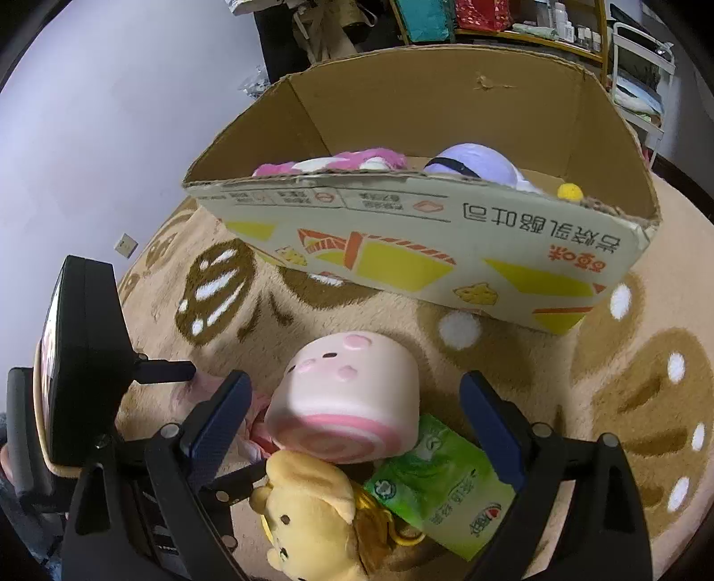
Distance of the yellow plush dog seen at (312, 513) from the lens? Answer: 10.7 centimetres from the camera.
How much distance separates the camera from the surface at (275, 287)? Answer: Roughly 22.7 centimetres.
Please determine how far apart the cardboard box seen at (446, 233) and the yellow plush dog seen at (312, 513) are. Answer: About 14.5 centimetres apart.
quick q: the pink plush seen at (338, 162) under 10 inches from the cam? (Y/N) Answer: Y
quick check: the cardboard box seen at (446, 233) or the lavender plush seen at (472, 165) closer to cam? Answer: Going with the cardboard box.
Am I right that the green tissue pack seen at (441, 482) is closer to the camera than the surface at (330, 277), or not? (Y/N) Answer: Y
